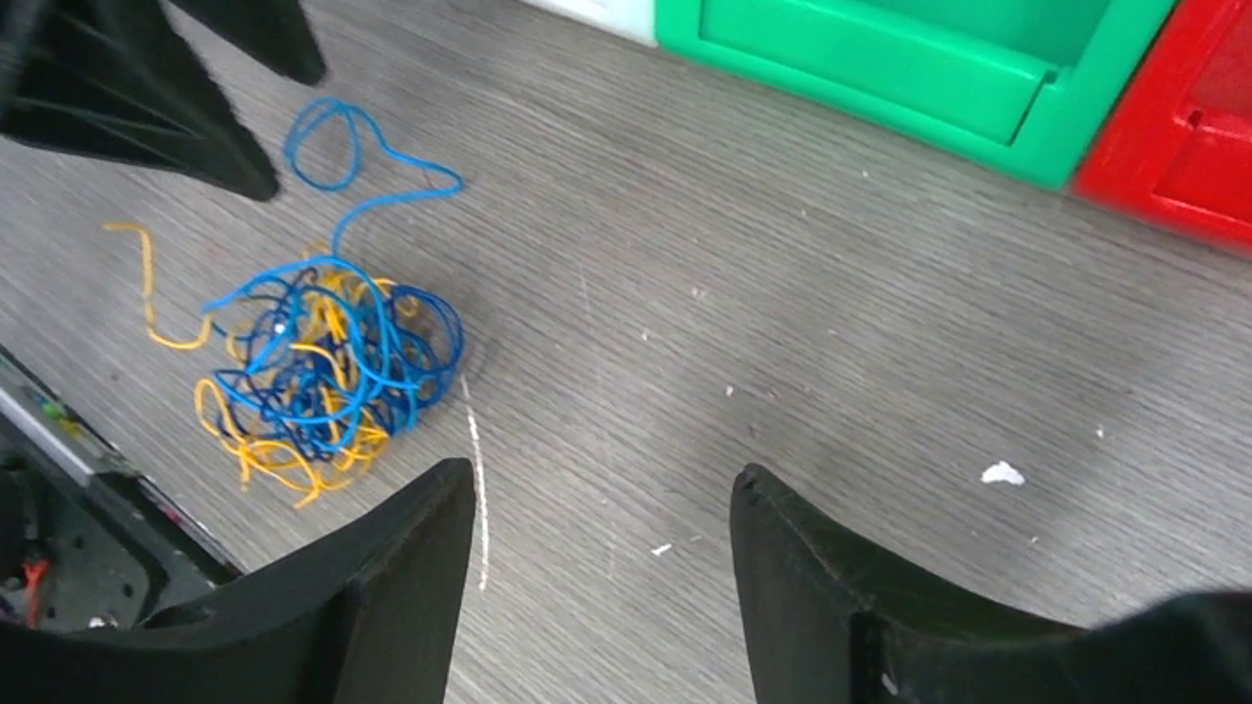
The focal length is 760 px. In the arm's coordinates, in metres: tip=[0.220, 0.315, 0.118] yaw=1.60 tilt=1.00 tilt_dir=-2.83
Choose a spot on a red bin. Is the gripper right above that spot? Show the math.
Red bin: pixel (1229, 150)
Spot straight below the gripper: (731, 465)
Offset right in the picture: about 0.121 m
Offset up in the picture: about 0.069 m
Picture right, in the arm's axes = (cos(yaw), sin(yaw)) = (cos(1.60), sin(1.60)) = (-0.029, 1.000)
Picture up, in the arm's axes = (-sin(yaw), cos(yaw)) = (-1.000, -0.029)
Move = offset right * picture right + offset up * picture up = 0.121 * (-0.029, 1.000) + 0.069 * (-1.000, -0.029) = (-0.073, 0.119) m
New position = tip + move = (0.220, 0.315) + (-0.073, 0.119) = (0.147, 0.434) m
Length of the move = sqrt((-0.073)^2 + 0.119^2) = 0.140 m
Lined up (within 0.02 m)? 0.140 >= 0.02, so no
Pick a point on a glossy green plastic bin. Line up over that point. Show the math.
Glossy green plastic bin: pixel (976, 51)
Spot straight below the gripper: (731, 465)
Offset right in the picture: about 0.073 m
Offset up in the picture: about 0.100 m
Picture right, in the arm's axes = (cos(yaw), sin(yaw)) = (cos(1.60), sin(1.60)) = (-0.029, 1.000)
Picture up, in the arm's axes = (-sin(yaw), cos(yaw)) = (-1.000, -0.029)
Move = offset right * picture right + offset up * picture up = 0.073 * (-0.029, 1.000) + 0.100 * (-1.000, -0.029) = (-0.102, 0.070) m
New position = tip + move = (0.220, 0.315) + (-0.102, 0.070) = (0.118, 0.385) m
Length of the move = sqrt((-0.102)^2 + 0.070^2) = 0.124 m
Already lined up (within 0.02 m)? 0.124 >= 0.02, so no
